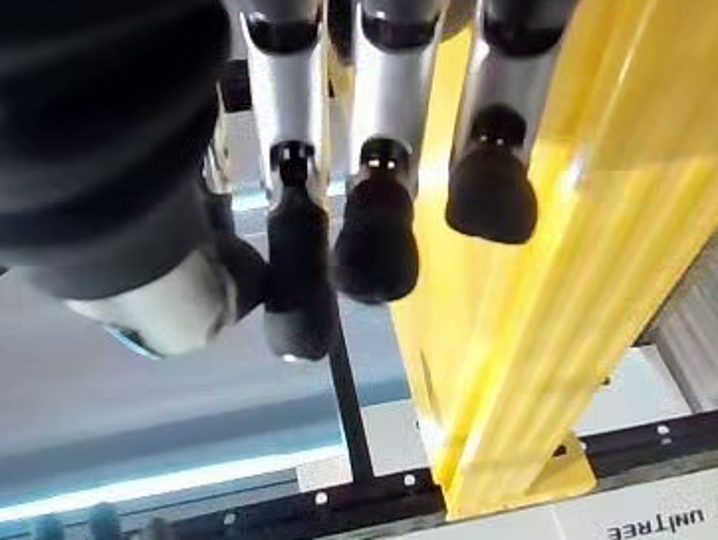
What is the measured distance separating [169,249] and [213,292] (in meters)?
0.014

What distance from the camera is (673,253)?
0.177m

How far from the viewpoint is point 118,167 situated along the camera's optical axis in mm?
70

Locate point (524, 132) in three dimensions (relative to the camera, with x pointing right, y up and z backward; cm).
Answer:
(2.9, 2.4, -11.2)

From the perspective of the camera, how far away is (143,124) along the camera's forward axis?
69 millimetres

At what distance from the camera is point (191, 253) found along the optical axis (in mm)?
84

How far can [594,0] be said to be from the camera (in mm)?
125

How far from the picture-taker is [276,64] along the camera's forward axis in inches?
4.34

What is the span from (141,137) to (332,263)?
0.043m

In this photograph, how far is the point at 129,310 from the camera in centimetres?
8.7

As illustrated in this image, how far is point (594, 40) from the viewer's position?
0.411 feet

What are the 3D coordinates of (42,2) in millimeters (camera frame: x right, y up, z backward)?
(-29, 24, -55)

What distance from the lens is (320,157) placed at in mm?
125

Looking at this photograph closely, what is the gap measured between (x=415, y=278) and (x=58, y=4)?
0.217ft

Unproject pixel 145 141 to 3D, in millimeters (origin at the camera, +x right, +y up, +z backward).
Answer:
(-24, 15, -70)

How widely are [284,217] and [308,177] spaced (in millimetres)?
10

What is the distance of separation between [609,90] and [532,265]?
6.1 cm
